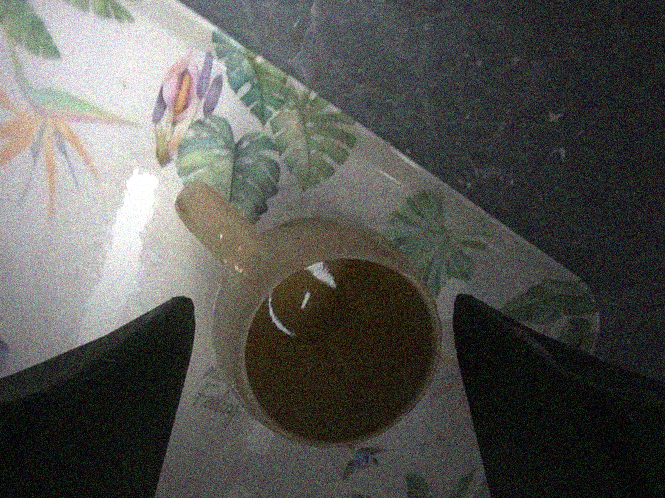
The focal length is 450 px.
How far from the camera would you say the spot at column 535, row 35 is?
Roughly 28.4 centimetres.
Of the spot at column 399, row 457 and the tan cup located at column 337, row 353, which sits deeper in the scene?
The spot at column 399, row 457.
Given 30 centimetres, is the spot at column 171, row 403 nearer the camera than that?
Yes.
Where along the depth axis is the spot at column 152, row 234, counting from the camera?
Roughly 24.0 centimetres.
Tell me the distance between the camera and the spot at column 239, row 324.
Roughly 15.9 centimetres.
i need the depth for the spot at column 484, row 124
Roughly 28.5 centimetres.
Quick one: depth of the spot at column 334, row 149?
Roughly 25.8 centimetres.
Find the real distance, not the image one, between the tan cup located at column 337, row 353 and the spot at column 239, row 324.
Roughly 8.4 centimetres.
